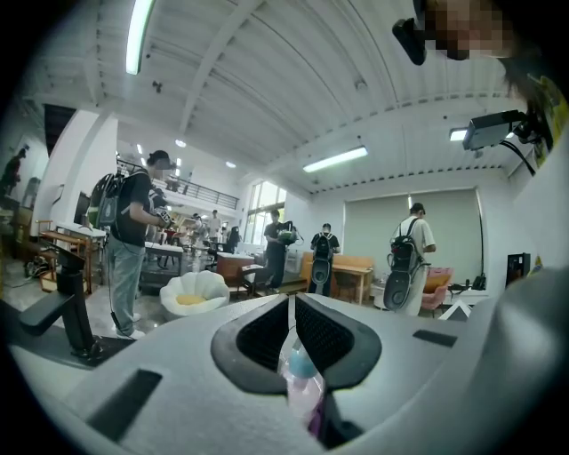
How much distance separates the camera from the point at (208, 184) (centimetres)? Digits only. 529.5
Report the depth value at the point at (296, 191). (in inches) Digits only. 155.6
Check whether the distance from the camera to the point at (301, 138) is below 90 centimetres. no
